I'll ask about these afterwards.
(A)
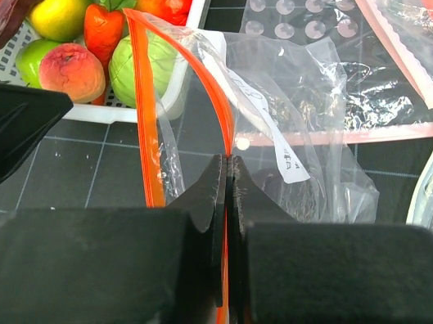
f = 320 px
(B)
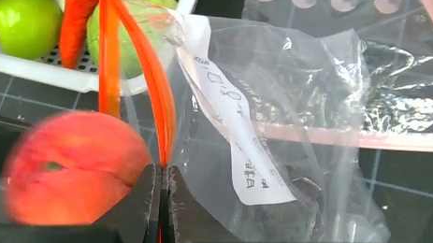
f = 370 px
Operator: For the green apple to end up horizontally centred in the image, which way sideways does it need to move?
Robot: right
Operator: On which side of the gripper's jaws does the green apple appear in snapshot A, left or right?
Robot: left
